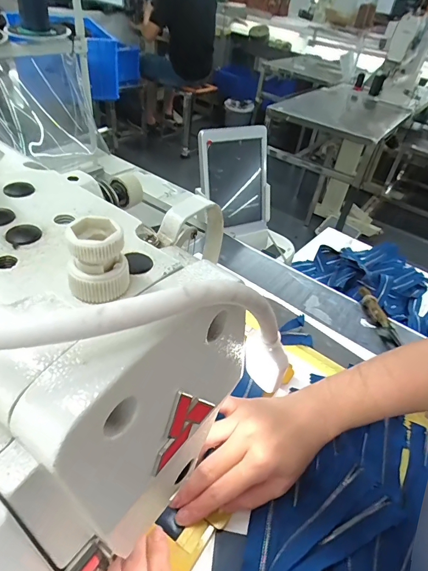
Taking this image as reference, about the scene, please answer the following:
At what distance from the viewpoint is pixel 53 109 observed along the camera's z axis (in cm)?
81.4

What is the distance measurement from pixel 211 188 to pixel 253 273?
24.2 centimetres

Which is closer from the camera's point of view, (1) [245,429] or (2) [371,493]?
(1) [245,429]

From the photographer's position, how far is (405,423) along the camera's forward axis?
39.7 centimetres

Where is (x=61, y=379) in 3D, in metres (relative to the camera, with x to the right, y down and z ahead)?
(-0.043, 0.026, 0.104)

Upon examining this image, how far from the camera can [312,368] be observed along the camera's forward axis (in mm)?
437

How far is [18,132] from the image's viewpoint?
31.76 inches

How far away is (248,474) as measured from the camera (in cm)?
28.7

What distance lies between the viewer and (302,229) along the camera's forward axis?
2.286 meters

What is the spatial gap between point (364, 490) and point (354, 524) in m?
0.032

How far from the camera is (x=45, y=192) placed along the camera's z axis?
16.7cm

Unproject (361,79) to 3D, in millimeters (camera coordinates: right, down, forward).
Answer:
(948, -1322, 2382)

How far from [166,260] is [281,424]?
0.228 metres

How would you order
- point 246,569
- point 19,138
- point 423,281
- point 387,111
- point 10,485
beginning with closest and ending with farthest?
point 10,485
point 246,569
point 19,138
point 423,281
point 387,111

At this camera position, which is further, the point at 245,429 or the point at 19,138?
the point at 19,138

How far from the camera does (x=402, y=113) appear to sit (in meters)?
2.109

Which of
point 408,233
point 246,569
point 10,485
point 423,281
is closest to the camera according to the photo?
point 10,485

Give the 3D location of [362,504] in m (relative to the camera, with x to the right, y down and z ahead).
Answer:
(0.130, 0.192, 0.324)

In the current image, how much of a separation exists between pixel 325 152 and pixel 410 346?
82.72 inches

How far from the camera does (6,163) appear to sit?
18.9cm

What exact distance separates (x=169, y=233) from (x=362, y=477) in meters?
0.313

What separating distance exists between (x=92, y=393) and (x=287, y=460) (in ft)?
0.798

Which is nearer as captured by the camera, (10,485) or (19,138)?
(10,485)
